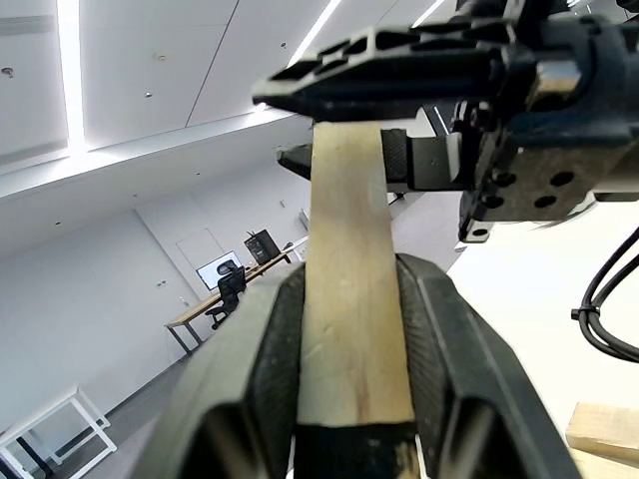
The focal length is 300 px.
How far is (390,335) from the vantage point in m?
0.08

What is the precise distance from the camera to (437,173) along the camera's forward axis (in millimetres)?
156

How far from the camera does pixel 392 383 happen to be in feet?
0.24

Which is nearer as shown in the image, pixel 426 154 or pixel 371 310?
pixel 371 310

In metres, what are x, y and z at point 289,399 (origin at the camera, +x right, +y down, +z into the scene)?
(-0.010, 0.033, 0.069)

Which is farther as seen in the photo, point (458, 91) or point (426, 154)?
point (426, 154)

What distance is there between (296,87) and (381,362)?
0.277ft

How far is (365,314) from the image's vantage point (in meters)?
0.08

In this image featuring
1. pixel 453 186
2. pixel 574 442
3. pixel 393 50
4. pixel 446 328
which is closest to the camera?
pixel 446 328

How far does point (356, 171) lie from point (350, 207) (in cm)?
1.4

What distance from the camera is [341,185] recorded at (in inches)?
4.06

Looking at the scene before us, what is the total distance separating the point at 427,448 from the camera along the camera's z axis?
0.06 meters

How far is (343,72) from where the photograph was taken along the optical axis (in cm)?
8.7

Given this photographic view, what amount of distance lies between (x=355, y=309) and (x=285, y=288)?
0.83 inches

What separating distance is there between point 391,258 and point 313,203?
1.29 inches

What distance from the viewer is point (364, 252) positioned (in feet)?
0.30

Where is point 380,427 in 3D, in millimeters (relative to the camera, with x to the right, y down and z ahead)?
(11, 40, 70)

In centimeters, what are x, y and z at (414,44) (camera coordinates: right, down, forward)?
(2.4, -6.1, 8.7)

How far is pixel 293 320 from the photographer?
7.5 centimetres

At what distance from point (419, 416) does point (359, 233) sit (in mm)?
52

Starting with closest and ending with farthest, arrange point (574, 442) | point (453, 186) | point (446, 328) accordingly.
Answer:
point (446, 328), point (453, 186), point (574, 442)

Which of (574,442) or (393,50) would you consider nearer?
(393,50)
